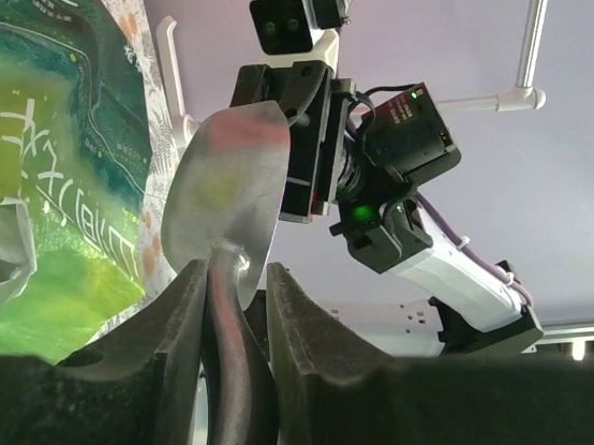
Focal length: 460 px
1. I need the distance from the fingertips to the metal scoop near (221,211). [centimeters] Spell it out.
three centimetres
